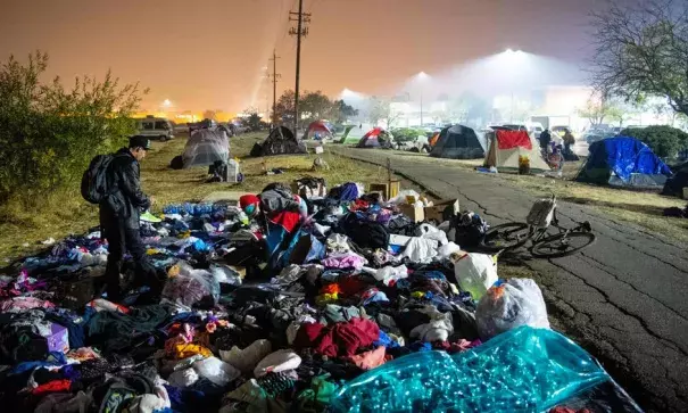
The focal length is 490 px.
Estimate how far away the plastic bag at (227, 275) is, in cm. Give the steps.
Endpoints: (211, 272), (241, 276)
Actual size ≈ 37.8 cm
Apparent size = √((241 - 211)² + (276 - 272)²) = 30 px
Distance from the camera = focal length · actual size / apparent size = 490 · 37.8 / 30 = 617.4 cm
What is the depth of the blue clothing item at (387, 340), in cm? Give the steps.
Endpoints: (378, 337), (400, 346)
Actual size ≈ 21.0 cm
Apparent size = √((400 - 378)² + (346 - 337)²) = 24 px
Distance from the camera = focal length · actual size / apparent size = 490 · 21.0 / 24 = 428.8 cm
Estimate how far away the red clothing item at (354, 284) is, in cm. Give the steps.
Endpoints: (337, 283), (368, 283)
Actual size ≈ 36.3 cm
Apparent size = 368 - 337 = 31 px
Distance from the camera = focal length · actual size / apparent size = 490 · 36.3 / 31 = 573.8 cm
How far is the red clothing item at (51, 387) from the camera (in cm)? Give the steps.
Endpoints: (32, 389), (72, 384)
Actual size ≈ 28.2 cm
Apparent size = √((72 - 32)² + (389 - 384)²) = 40 px
Distance from the camera = focal length · actual size / apparent size = 490 · 28.2 / 40 = 345.4 cm
